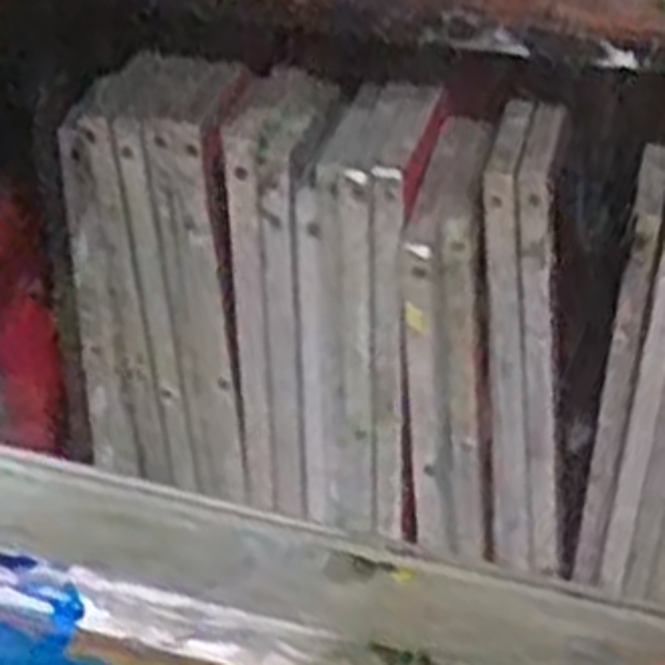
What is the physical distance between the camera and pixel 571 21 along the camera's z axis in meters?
1.207

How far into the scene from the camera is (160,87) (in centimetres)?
126.0

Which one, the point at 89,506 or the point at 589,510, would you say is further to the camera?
the point at 589,510

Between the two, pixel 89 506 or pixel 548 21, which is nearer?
pixel 89 506

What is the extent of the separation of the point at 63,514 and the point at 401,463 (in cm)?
97.8

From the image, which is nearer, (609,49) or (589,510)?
(609,49)

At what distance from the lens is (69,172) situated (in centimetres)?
137.8

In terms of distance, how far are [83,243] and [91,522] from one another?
100.3 centimetres

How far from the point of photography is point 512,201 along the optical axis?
123.5cm

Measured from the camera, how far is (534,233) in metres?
1.253

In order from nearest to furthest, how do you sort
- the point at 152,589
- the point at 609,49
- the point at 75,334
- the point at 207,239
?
the point at 152,589
the point at 609,49
the point at 207,239
the point at 75,334

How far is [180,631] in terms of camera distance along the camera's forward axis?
39.8 cm

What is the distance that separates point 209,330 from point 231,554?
981 millimetres

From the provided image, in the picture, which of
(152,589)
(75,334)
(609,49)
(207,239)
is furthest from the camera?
(75,334)

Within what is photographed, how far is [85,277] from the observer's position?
1.413 m

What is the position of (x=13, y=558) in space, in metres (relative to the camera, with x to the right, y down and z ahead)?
(-0.084, 0.060, 0.400)

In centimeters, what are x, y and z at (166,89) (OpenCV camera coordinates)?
(-13.5, -19.9, 125.9)

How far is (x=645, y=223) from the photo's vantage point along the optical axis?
1.258 metres

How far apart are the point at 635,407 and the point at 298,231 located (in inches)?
14.07

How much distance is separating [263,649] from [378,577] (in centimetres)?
3.6

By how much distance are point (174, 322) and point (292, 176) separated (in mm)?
214

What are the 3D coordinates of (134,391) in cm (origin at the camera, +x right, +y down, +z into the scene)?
(-19.0, 5.7, 145.7)

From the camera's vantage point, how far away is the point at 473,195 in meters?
1.256
